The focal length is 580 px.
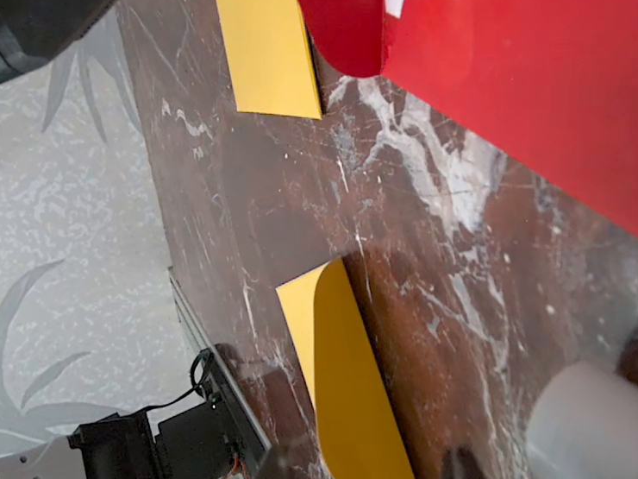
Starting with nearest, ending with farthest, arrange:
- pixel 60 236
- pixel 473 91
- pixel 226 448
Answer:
pixel 473 91 → pixel 226 448 → pixel 60 236

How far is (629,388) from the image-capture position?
0.11 meters

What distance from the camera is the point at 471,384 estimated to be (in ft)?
0.56

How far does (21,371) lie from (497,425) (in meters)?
0.78

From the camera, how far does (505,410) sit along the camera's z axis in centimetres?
15.8

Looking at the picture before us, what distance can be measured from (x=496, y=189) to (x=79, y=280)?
0.77m

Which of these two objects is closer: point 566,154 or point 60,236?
point 566,154

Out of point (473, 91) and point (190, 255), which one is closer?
point (473, 91)

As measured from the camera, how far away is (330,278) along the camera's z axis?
0.22 m

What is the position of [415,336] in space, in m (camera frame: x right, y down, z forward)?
(0.032, 0.028, 0.196)

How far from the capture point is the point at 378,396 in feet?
0.73

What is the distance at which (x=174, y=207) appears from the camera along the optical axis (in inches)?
25.56

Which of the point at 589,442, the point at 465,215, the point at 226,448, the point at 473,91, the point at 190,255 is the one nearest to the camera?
the point at 589,442

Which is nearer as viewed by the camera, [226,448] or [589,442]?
[589,442]

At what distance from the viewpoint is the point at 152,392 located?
89.2 cm

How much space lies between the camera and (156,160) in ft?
2.24

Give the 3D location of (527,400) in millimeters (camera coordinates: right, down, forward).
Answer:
(52, 36, 149)

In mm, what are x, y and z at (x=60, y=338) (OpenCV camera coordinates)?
(-333, 112, 820)

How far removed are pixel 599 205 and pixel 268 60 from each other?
17.0 centimetres

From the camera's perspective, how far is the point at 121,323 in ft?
2.78

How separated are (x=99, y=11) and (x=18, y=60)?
0.02 metres

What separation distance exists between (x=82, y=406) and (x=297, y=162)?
71.4 cm

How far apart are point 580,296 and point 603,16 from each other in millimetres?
54
